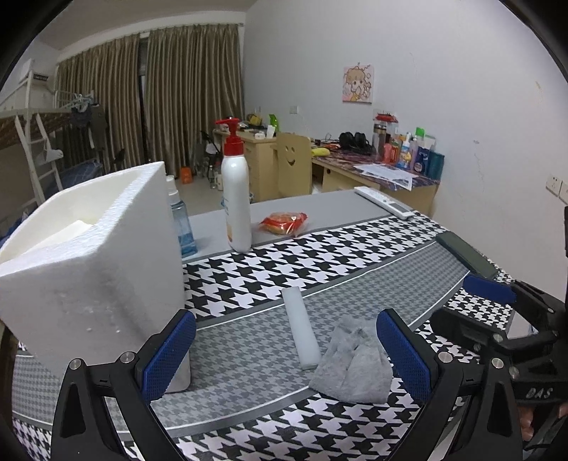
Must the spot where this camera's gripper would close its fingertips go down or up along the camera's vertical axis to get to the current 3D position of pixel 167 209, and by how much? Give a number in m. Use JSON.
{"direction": "up", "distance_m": 0.075}

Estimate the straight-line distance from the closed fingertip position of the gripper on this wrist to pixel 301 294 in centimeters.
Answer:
14.7

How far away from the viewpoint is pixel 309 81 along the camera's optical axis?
1.62 meters

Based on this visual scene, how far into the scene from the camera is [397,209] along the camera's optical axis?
0.47m

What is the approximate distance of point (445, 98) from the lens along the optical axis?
28.43 inches

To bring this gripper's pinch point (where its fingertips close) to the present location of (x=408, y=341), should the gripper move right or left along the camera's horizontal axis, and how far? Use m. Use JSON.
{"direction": "right", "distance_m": 0.052}

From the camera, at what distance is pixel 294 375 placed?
18.3 cm

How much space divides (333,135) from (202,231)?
5.292 ft

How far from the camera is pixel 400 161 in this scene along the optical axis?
3.423ft

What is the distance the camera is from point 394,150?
1.04m

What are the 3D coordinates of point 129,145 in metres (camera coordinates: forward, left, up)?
(2.527, 2.488, 1.616)

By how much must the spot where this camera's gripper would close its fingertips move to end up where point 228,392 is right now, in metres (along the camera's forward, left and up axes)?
(0.033, 0.053, -0.098)

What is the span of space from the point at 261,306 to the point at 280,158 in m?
1.19

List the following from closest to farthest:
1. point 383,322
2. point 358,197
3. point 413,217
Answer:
point 383,322
point 413,217
point 358,197

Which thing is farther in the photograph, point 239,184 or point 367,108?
point 367,108

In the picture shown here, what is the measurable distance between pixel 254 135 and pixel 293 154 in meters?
0.95

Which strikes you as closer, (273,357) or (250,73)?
(273,357)

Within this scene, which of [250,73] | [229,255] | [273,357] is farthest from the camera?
[250,73]

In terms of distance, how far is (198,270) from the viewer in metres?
0.30

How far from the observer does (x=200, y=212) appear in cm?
214.6

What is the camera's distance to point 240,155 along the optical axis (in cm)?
27.8

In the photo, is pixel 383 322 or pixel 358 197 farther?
pixel 358 197

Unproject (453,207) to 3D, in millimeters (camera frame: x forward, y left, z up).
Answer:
(918, -911, 212)

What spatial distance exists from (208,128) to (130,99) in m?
1.49

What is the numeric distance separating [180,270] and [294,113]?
2.26 metres

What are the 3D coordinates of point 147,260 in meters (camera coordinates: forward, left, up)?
(0.130, 0.096, -0.009)

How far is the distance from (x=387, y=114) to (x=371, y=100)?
0.678 feet
